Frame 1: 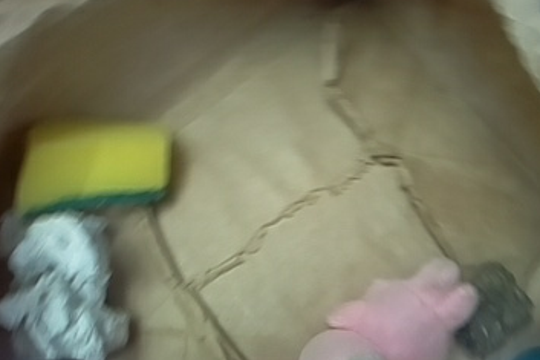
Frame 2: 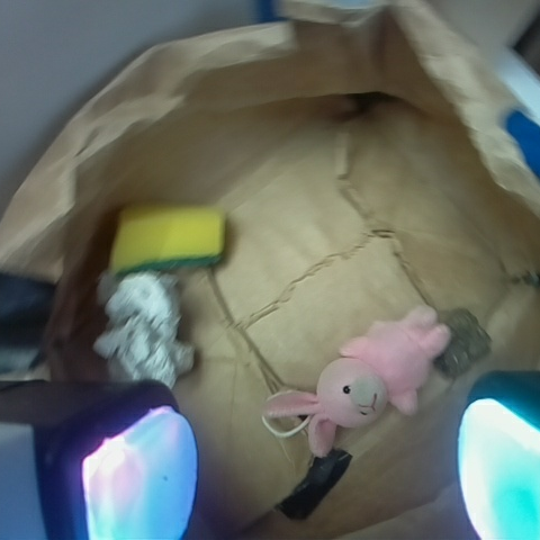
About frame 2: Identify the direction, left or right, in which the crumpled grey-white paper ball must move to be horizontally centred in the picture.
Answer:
right
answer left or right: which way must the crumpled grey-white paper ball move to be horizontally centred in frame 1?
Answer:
right
